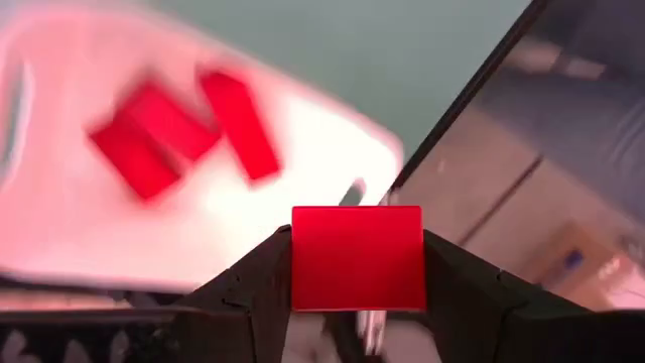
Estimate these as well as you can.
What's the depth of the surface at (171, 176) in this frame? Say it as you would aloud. twenty-two centimetres
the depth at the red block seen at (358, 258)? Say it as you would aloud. nine centimetres
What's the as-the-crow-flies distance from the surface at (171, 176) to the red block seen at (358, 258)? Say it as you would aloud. seventeen centimetres
